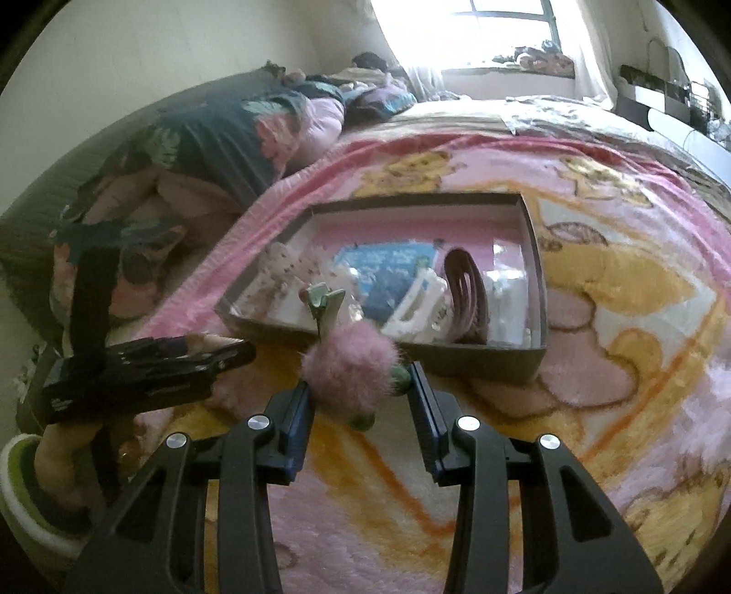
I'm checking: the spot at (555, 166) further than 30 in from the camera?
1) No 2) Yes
1
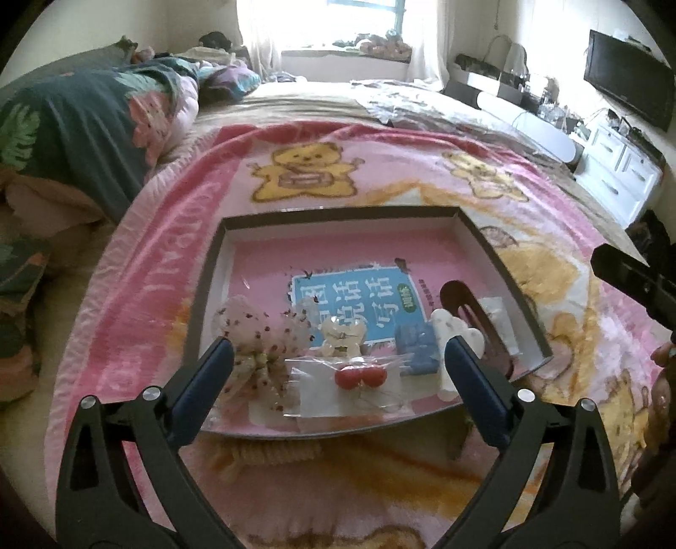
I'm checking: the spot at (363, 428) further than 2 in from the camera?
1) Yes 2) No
1
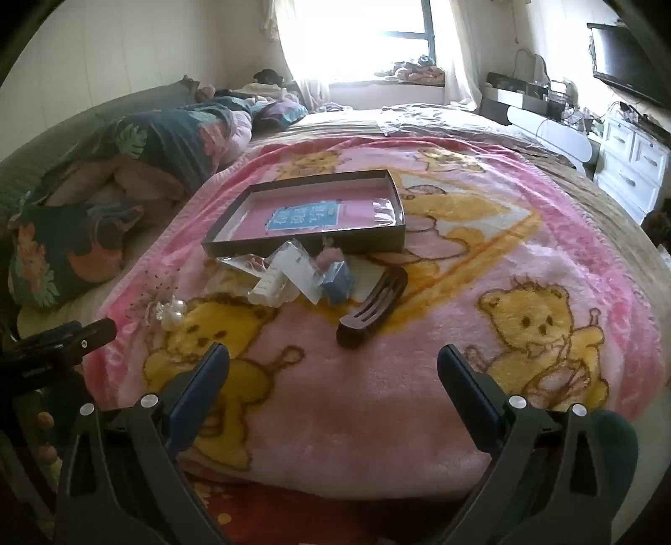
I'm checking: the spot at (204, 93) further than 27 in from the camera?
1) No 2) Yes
2
